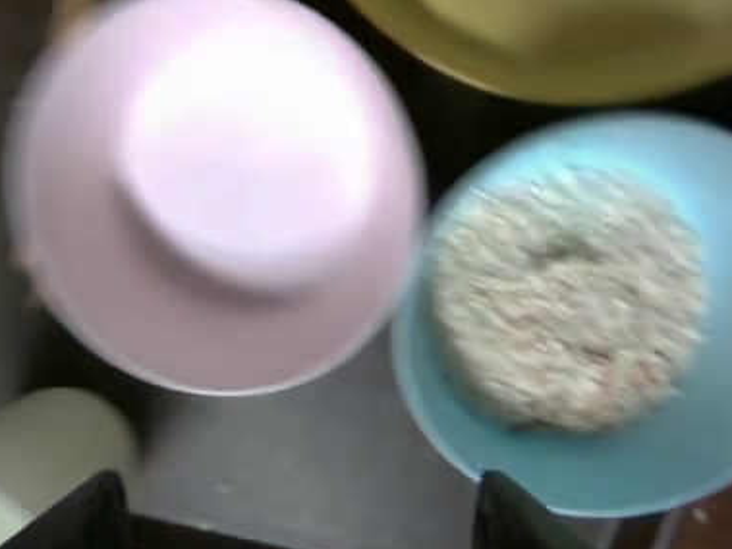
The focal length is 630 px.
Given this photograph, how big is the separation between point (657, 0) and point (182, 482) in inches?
9.67

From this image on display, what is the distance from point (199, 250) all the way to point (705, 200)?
168 mm

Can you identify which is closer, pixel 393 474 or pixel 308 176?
pixel 308 176

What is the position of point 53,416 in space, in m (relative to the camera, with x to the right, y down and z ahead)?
(-0.116, 0.053, 0.218)

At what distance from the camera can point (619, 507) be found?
8.05 inches

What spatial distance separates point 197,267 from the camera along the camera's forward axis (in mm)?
230

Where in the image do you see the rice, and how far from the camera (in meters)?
(568,298), 0.217 meters

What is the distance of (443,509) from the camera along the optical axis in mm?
257

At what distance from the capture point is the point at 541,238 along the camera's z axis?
0.219 m

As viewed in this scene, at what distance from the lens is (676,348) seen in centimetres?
22.7

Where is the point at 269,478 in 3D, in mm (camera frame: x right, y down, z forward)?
(-40, 84, 254)

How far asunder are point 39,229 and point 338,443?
13.8cm

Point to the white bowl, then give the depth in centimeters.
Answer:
(213, 173), 22.2 centimeters

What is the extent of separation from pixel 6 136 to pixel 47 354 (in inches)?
3.42

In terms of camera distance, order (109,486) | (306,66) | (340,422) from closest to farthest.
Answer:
1. (109,486)
2. (306,66)
3. (340,422)

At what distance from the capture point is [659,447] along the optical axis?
0.710 ft

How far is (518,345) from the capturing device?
220 millimetres

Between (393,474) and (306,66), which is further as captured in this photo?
(393,474)

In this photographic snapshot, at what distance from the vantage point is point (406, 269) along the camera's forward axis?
18.5 cm
